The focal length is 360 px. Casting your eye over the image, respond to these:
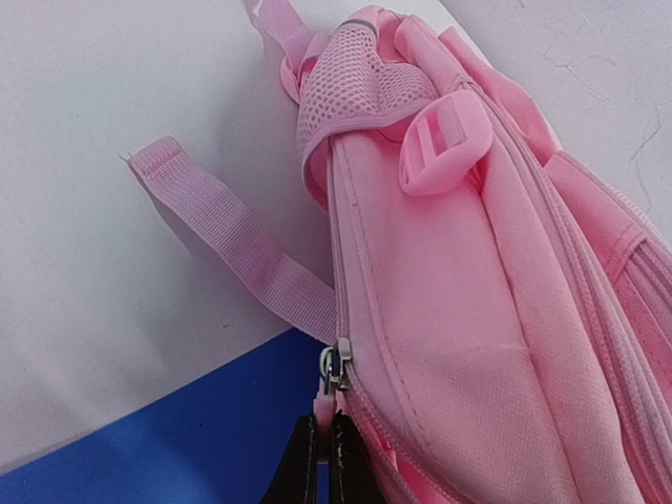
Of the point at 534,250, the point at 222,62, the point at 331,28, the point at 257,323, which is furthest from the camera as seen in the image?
the point at 331,28

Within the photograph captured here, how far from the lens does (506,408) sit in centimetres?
6.5

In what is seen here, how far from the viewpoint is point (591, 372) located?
61 mm

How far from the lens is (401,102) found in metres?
0.120

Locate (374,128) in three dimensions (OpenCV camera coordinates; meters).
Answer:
(0.016, -0.040, 0.118)

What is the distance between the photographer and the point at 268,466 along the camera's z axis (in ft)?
0.465

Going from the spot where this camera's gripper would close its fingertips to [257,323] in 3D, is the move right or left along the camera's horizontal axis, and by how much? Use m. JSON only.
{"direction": "left", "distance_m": 0.033}

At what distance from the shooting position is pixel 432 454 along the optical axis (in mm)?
65

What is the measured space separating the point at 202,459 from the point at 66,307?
84 millimetres

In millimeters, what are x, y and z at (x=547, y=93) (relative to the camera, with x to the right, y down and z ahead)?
(380, -261, 498)

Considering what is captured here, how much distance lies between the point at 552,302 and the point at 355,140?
0.078 m

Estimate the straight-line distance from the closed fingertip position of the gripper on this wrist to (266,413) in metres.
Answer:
0.068

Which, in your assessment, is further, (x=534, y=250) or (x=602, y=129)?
(x=602, y=129)

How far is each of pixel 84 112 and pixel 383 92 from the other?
14.1 cm

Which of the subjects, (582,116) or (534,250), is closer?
(534,250)

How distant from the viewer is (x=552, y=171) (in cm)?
12.9

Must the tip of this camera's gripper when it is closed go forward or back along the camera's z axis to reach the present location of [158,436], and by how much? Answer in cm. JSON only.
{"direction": "forward", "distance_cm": 2.7}

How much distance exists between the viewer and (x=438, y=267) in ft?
0.302

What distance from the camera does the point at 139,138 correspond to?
0.154 m

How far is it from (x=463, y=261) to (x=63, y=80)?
198 millimetres

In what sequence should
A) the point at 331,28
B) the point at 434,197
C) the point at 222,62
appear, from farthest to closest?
1. the point at 331,28
2. the point at 222,62
3. the point at 434,197

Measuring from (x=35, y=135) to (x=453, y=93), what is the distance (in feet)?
0.590

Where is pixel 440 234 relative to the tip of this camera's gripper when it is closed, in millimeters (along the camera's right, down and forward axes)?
(32, -55, 4)

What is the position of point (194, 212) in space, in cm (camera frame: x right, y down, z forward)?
(-6.1, -1.5, 15.8)

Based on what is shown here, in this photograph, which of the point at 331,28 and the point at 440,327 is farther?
the point at 331,28

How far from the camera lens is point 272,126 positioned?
0.201 meters

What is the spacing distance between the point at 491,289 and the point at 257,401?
0.379 feet
